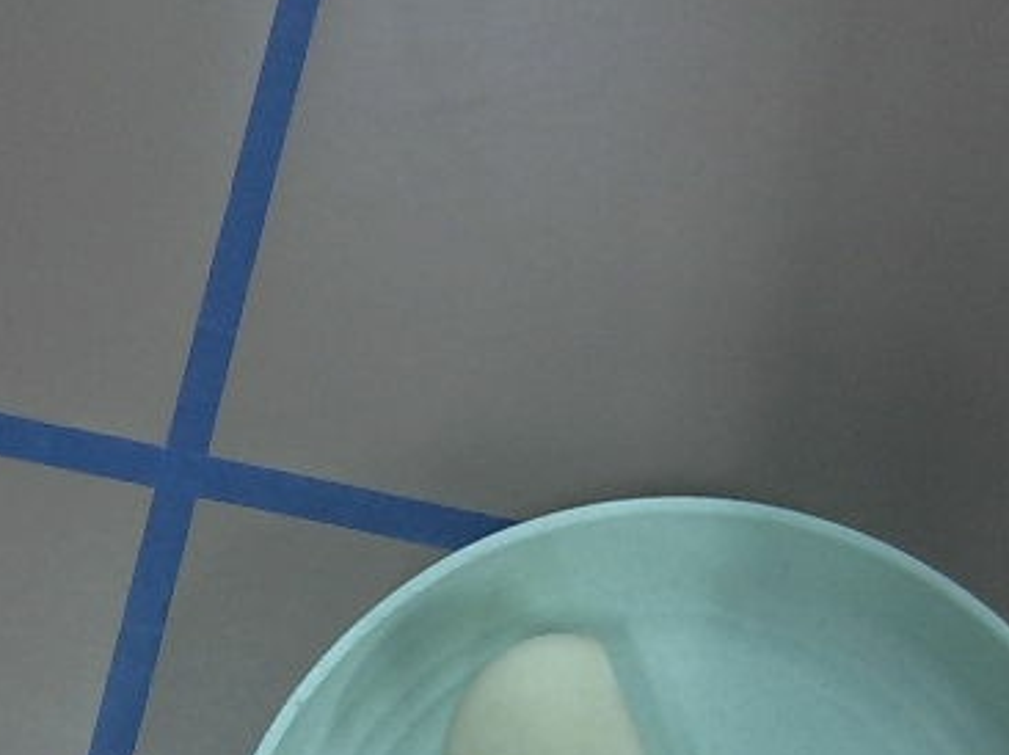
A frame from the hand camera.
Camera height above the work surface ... 29.1 centimetres
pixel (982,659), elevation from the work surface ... 2.3 centimetres
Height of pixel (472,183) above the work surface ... 0.0 centimetres
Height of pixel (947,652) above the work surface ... 1.9 centimetres
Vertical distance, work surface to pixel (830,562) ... 2.3 centimetres
